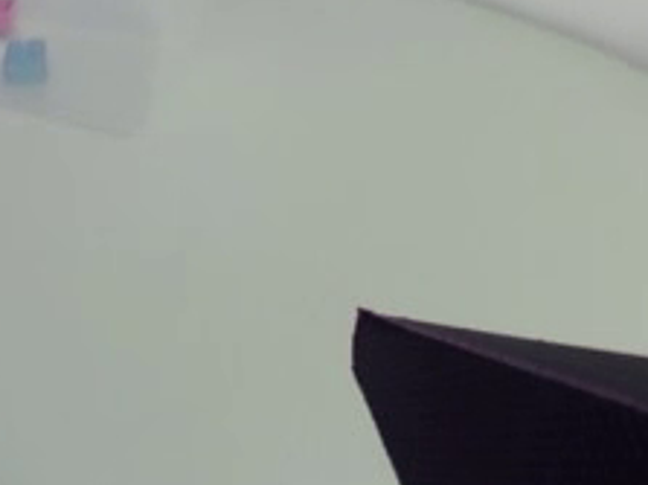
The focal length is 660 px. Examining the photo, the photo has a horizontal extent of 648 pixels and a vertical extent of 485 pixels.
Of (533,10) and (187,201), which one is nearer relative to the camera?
(187,201)

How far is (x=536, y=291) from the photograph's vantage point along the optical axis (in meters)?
0.41

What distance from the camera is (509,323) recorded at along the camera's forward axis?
387 mm

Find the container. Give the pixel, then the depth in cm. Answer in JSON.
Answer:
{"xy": [7, 15], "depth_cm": 35.9}

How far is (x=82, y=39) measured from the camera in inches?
14.70

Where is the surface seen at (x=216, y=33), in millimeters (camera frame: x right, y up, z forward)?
(-90, 181, 546)

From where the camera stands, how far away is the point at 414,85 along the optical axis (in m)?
0.55

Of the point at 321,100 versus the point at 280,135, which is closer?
the point at 280,135

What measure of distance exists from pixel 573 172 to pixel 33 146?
411 millimetres

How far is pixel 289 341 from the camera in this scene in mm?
346

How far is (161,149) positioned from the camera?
42.8 centimetres

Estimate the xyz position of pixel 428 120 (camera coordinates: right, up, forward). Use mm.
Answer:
(85, 94, 516)

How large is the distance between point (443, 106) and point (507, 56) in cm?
14.4

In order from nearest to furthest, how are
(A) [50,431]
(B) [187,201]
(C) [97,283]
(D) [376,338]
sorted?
(D) [376,338], (A) [50,431], (C) [97,283], (B) [187,201]

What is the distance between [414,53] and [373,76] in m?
0.07

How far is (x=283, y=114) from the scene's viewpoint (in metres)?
0.48

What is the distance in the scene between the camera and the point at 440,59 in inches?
23.18

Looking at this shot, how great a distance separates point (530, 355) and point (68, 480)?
250mm
